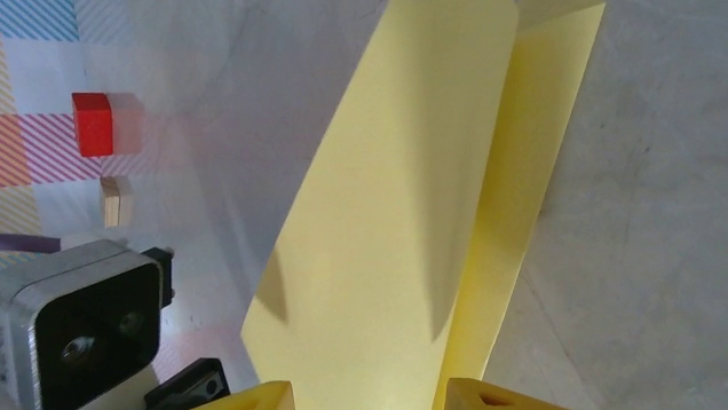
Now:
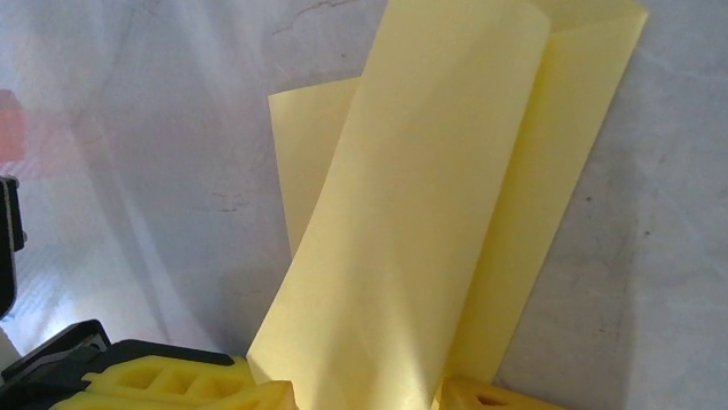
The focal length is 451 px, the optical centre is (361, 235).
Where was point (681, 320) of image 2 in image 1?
[675, 219]
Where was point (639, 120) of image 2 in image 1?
[641, 58]
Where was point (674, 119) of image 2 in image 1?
[668, 54]
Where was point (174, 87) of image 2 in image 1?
[277, 70]
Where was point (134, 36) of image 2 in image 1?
[247, 31]
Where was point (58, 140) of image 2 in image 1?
[176, 126]
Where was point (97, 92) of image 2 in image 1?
[212, 81]
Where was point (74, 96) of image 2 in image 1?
[193, 87]
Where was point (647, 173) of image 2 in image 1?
[647, 100]
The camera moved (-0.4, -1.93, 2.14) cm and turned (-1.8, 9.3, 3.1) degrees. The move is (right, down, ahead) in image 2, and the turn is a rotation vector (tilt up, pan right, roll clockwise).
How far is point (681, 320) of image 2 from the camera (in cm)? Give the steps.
Match in image 1: (675, 219)
Lens distortion: small
With the camera's turn undone = (675, 219) rotated by (1.8, -9.3, -3.1) degrees = (576, 193)
Disparity in y = 193 − 320 = -127 px
Pixels from centre = 193 − 235 = -42 px
Depth = (focal length × move down − pixels from centre × move ahead) ÷ disparity = (451 × (-1.93) − (-42) × 2.14) ÷ (-127) = (-870.43 − (-89.88)) ÷ (-127) = -780.55 ÷ (-127) = 6.1 cm
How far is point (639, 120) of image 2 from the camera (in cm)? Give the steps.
Match in image 1: (641, 58)
Lens distortion: small
With the camera's turn undone = (641, 58) rotated by (1.8, -9.3, -3.1) degrees = (542, 44)
Disparity in x = 542 − 639 = -97 px
Pixels from centre = 542 − 361 = 181 px
Depth = (focal length × move right − pixels from centre × move ahead) ÷ disparity = (451 × (-0.4) − 181 × 2.14) ÷ (-97) = (-180.4 − 387.34) ÷ (-97) = -567.74 ÷ (-97) = 5.9 cm
